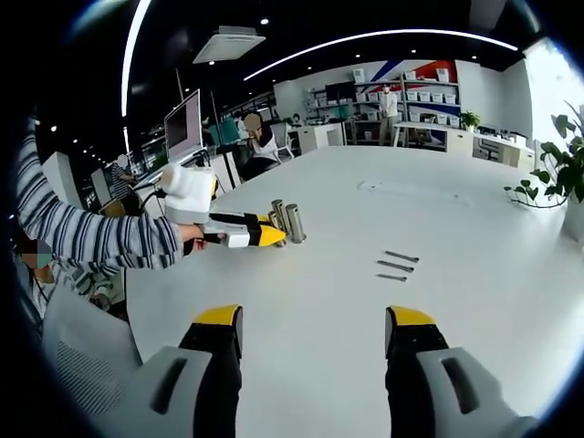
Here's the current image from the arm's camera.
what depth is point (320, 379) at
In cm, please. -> Roughly 13.3 centimeters
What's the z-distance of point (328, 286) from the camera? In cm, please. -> Roughly 23.1 centimeters
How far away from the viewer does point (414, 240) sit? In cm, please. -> Roughly 27.0 centimeters
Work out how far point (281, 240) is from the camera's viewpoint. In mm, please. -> Roughly 317 millimeters
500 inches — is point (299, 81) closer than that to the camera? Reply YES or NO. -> YES
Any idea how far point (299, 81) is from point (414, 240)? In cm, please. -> Roughly 654.5 centimeters
